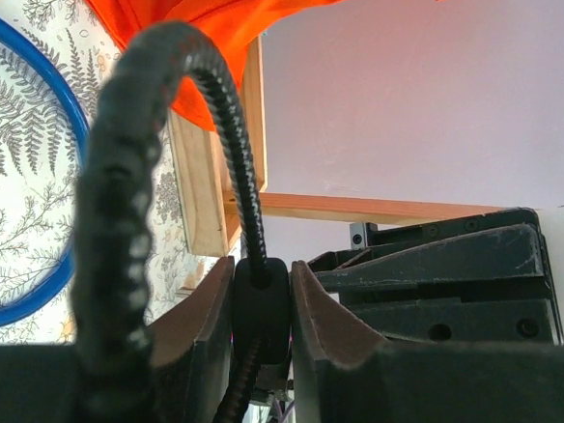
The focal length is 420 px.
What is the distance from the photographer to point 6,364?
0.032 meters

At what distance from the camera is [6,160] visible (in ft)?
0.863

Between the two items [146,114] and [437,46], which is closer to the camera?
[146,114]

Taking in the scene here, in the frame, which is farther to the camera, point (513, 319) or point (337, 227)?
point (337, 227)

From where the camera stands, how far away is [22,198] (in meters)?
0.279

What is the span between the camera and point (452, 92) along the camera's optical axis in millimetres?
700

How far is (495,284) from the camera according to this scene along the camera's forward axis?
0.581ft

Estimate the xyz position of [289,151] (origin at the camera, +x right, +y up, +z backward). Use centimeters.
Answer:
(1.3, 11.5, -79.4)

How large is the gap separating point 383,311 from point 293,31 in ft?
2.067

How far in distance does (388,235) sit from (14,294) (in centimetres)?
25.2

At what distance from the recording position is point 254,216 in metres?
0.107

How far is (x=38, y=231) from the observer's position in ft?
0.970

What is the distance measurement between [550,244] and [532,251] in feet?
0.058

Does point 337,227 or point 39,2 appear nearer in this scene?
point 39,2

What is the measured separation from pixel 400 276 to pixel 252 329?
0.266 feet

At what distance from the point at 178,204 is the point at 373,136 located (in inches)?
15.66

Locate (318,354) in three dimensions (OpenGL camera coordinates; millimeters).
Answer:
(6, -24, -70)

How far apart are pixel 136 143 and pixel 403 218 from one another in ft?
1.754

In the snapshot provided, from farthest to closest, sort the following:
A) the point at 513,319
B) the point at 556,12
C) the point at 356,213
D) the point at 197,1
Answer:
the point at 556,12 → the point at 356,213 → the point at 197,1 → the point at 513,319

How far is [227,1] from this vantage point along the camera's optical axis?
0.322m

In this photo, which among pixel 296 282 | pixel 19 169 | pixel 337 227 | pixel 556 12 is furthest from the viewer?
pixel 337 227

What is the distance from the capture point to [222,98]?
7.8cm

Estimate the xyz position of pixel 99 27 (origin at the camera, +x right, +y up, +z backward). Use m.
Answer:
(-0.154, 0.155, -0.344)
